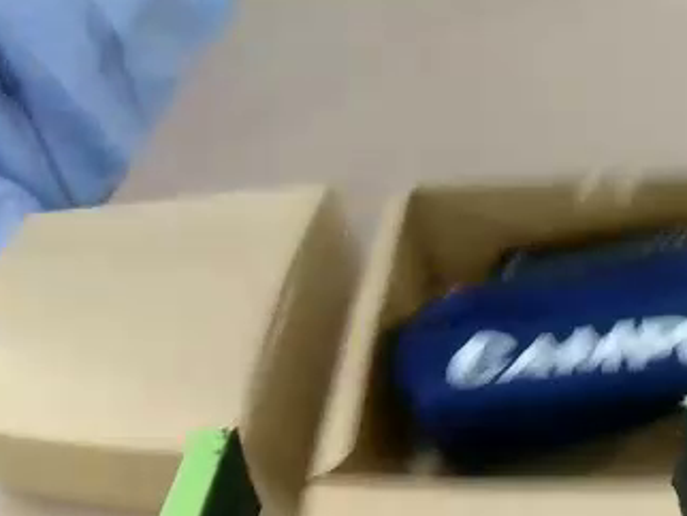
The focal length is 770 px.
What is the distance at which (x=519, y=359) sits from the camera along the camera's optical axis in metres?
0.332

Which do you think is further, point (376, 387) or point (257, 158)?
point (257, 158)

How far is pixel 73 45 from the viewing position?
0.675m

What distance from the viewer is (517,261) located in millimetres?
412

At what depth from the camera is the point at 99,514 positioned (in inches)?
17.34

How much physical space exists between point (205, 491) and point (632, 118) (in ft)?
1.613

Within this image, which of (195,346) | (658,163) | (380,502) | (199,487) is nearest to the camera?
(199,487)

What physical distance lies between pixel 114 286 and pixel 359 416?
0.181m

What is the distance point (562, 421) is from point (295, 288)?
0.495ft

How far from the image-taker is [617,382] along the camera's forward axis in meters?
0.307

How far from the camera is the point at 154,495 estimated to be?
401 millimetres

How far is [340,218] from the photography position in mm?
451

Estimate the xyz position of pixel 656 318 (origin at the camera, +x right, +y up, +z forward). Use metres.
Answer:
(0.138, -0.028, 0.325)

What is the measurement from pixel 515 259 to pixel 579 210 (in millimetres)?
45

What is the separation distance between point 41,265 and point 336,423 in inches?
9.84

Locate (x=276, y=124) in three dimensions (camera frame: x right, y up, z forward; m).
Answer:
(-0.059, 0.114, 0.658)

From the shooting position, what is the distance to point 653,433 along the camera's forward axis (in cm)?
35.7

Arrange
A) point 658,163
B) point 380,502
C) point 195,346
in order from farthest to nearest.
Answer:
point 658,163
point 195,346
point 380,502

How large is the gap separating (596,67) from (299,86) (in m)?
0.263

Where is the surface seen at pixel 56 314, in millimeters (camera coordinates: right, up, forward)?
(-170, -34, 437)

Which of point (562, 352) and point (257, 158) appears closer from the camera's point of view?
point (562, 352)

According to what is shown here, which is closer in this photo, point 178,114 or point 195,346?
point 195,346

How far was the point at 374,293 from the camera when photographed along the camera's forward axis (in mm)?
378
